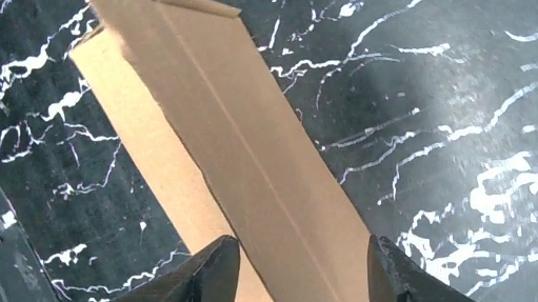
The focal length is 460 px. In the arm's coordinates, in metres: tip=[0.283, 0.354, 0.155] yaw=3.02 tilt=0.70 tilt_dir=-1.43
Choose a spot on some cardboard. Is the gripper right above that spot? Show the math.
Cardboard: at (170, 62)
Where the gripper would land: (355, 176)
Error right in the image ≈ -0.055 m
Error up in the image ≈ 0.061 m
Image right, in the arm's axes = (cos(yaw), sin(yaw)) = (cos(3.02), sin(3.02)) = (-0.993, 0.121)
Image up, in the arm's axes = (-sin(yaw), cos(yaw)) = (-0.121, -0.993)
Move = error right × image right + error up × image up = -0.055 × (-0.993, 0.121) + 0.061 × (-0.121, -0.993) = (0.047, -0.067) m
Target = tip + move = (0.283, 0.354) + (0.047, -0.067) = (0.330, 0.287) m
Distance to move = √(0.047² + (-0.067)²) = 0.082 m
Lined up (within 0.02 m)? 0.082 ≥ 0.02, so no
